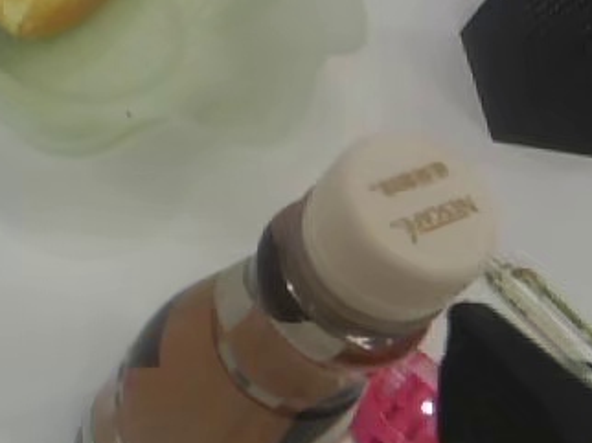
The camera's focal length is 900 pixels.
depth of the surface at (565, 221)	41.7 cm
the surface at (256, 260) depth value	17.7 cm
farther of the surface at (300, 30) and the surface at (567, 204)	The surface at (567, 204)
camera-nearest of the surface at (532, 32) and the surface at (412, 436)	The surface at (412, 436)
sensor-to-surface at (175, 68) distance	37.5 cm
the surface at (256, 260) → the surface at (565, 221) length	27.1 cm
